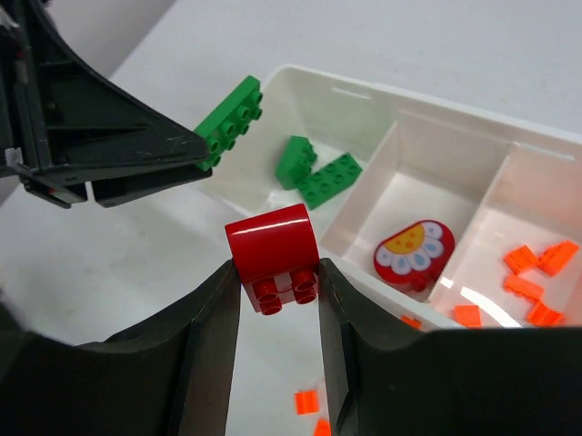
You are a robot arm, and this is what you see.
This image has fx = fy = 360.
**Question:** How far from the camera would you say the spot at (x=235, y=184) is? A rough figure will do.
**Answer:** That's 34 centimeters.

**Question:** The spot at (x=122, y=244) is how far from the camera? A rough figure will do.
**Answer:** Somewhere near 42 centimeters.

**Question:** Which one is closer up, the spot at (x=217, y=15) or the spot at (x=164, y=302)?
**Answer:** The spot at (x=164, y=302) is the nearer one.

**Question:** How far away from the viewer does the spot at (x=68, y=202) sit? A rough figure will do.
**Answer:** It's 22 centimeters away.

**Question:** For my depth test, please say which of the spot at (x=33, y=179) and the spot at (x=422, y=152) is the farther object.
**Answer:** I'd go with the spot at (x=422, y=152).

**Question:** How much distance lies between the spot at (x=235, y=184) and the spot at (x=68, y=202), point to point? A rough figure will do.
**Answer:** My estimate is 14 centimeters.

